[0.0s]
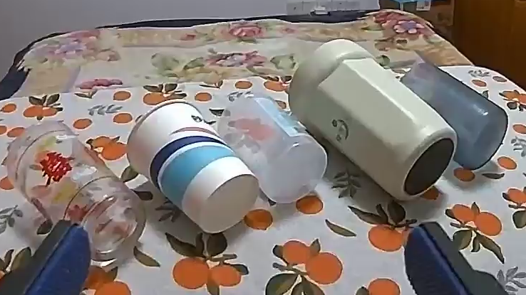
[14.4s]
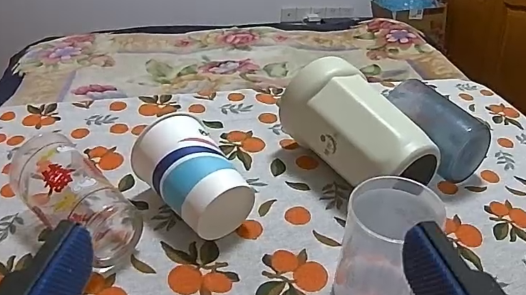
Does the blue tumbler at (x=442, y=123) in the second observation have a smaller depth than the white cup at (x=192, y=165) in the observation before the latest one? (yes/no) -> no
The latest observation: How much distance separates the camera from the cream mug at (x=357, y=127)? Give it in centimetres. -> 33.8 centimetres
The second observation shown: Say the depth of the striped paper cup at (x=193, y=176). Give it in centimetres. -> 29.9 centimetres
